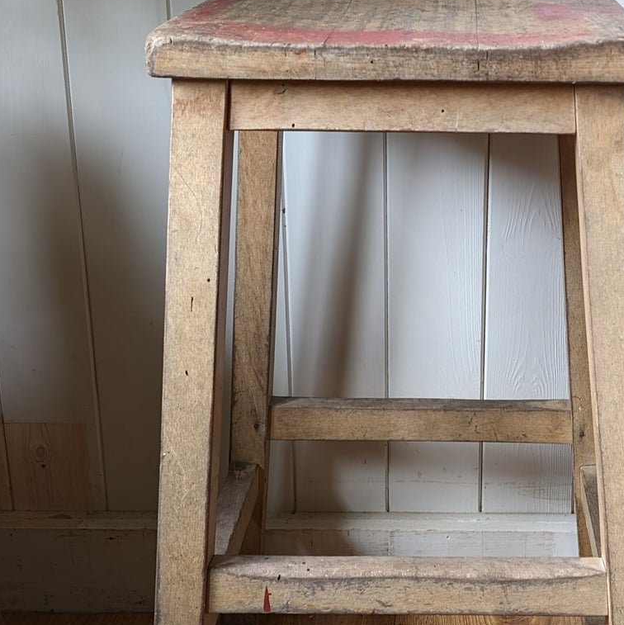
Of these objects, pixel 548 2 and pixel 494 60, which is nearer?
pixel 494 60

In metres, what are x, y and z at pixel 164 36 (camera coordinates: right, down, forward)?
(-0.10, -0.19, 0.87)

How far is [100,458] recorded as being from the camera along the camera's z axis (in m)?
1.44

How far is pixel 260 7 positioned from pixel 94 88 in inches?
13.2

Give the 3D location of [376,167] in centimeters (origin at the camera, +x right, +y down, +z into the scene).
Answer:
(7, -16, 131)

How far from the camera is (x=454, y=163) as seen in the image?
130 centimetres

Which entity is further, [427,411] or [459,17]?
[427,411]

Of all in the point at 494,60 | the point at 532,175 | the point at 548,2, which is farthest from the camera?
the point at 532,175

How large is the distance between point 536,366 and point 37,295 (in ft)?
1.91

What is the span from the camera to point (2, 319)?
55.3 inches

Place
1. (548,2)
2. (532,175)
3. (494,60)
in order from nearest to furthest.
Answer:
(494,60) → (548,2) → (532,175)

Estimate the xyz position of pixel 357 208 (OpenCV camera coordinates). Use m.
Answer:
(0.05, -0.11, 1.32)

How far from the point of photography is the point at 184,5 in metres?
1.28

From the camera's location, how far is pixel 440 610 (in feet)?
3.07

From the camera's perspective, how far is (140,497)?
1.45m

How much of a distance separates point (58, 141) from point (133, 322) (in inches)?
8.5

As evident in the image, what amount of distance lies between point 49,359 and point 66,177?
0.22 metres

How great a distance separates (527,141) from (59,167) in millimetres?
515

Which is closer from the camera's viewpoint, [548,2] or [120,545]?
[548,2]

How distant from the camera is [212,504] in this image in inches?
37.8

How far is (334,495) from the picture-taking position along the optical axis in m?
1.43

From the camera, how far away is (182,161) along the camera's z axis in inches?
35.4

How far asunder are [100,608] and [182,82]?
2.60 feet
